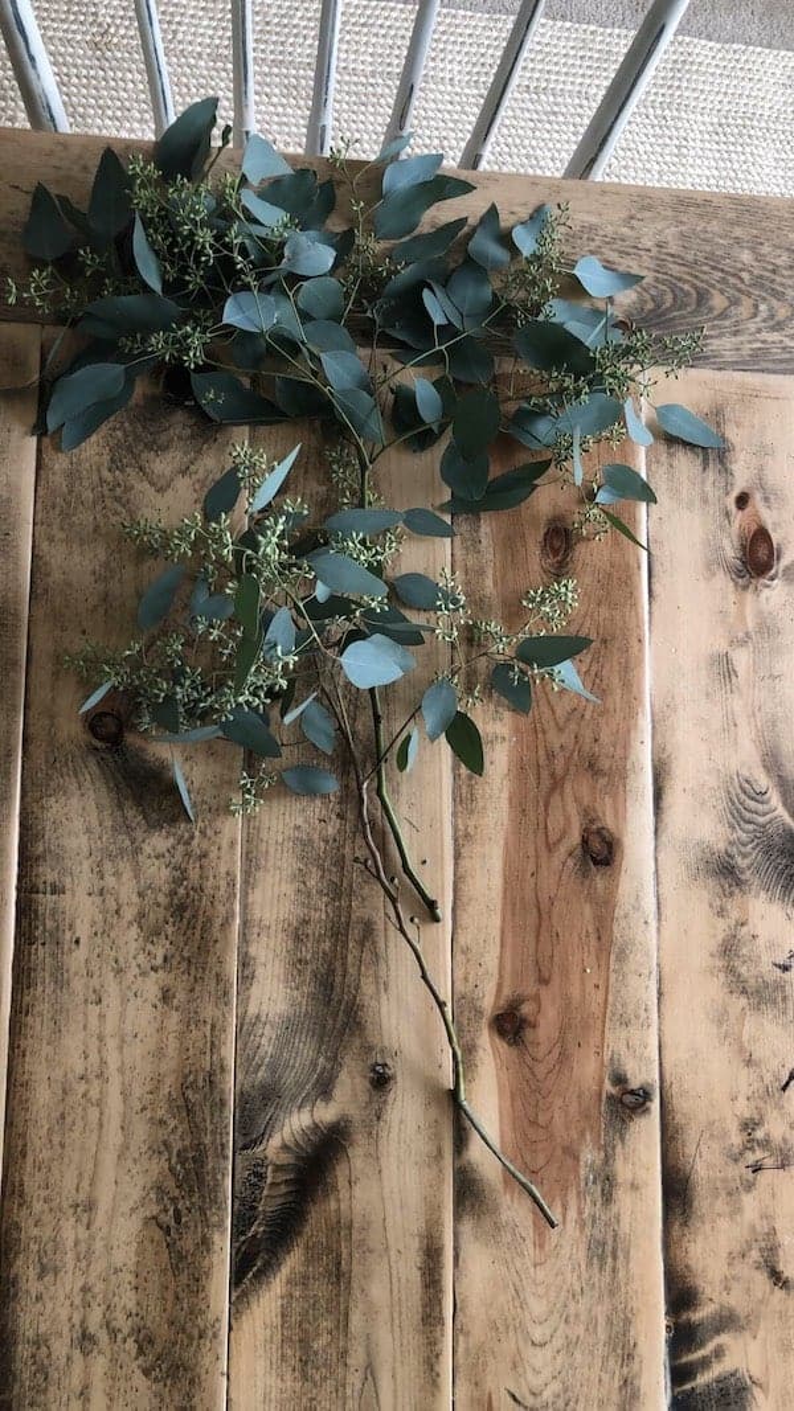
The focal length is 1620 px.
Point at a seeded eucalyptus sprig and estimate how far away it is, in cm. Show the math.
Location: (373, 378)
Opposite edges: (212, 99), (551, 1217)
Size in pixels = √((551 − 212)² + (1217 − 99)²) = 1168 px
True size ≈ 77.2 cm
Distance = focal length × true size ÷ size in pixels = 1620 × 77.2 ÷ 1168 = 107.1 cm
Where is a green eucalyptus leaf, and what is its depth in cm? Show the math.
Location: (414, 205)
Opposite edges: (375, 228), (466, 181)
Size in pixels = √((466 − 375)² + (228 − 181)²) = 102 px
True size ≈ 6.8 cm
Distance = focal length × true size ÷ size in pixels = 1620 × 6.8 ÷ 102 = 108.0 cm
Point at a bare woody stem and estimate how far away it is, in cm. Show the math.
Location: (429, 981)
Opposite edges: (339, 697), (551, 1226)
Size in pixels = √((551 − 339)² + (1226 − 697)²) = 570 px
True size ≈ 37.7 cm
Distance = focal length × true size ÷ size in pixels = 1620 × 37.7 ÷ 570 = 107.1 cm
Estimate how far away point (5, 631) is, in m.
1.076
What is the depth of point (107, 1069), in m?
1.060
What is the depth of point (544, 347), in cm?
106.1
